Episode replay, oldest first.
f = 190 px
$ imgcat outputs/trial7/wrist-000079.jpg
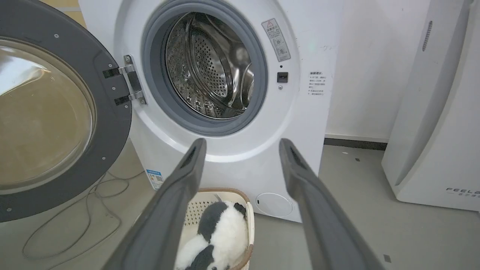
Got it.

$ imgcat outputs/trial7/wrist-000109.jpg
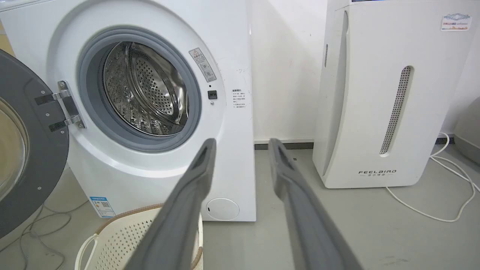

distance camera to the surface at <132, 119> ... 77.5 centimetres
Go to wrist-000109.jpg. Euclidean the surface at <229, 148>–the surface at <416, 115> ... 61.7 centimetres
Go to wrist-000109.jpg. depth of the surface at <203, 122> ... 50.3 centimetres
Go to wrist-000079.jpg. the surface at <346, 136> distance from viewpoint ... 91.2 centimetres
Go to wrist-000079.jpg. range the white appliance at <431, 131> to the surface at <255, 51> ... 55.3 centimetres
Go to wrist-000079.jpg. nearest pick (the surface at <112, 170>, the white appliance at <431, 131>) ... the white appliance at <431, 131>
